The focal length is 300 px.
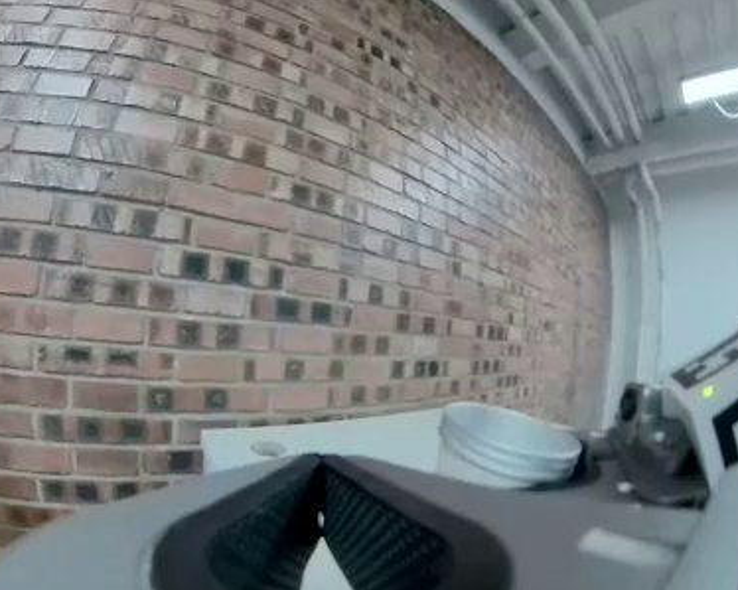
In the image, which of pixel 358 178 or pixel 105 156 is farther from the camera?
pixel 358 178

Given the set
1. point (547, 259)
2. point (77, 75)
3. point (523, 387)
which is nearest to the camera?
point (77, 75)

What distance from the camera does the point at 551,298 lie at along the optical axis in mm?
1323

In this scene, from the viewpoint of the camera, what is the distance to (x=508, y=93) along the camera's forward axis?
4.006 ft

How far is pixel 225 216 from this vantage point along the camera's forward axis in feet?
1.509

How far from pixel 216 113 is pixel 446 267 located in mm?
659

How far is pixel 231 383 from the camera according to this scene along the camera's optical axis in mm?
455

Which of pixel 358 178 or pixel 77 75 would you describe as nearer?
pixel 77 75

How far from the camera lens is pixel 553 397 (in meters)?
1.369

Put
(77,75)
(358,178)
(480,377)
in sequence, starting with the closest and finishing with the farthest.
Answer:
1. (77,75)
2. (358,178)
3. (480,377)

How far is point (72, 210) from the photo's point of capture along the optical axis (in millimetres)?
302

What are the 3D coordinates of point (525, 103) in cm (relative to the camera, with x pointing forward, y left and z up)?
(135.6, -83.7, 97.1)

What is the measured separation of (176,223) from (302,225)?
0.231 m

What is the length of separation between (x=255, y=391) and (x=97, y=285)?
0.317 meters

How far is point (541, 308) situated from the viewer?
124.0 centimetres

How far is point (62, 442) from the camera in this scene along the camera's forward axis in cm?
27.1

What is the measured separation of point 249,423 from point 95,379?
0.883 feet

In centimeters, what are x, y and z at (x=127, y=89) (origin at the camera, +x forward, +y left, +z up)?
(34.6, 39.0, 36.4)

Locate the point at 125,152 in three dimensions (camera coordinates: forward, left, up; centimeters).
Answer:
(35.2, 37.7, 23.8)

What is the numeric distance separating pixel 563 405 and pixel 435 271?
1.318 meters

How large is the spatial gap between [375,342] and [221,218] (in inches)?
16.01

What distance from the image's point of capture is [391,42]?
2.472 feet

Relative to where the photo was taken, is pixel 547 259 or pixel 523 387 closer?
pixel 523 387
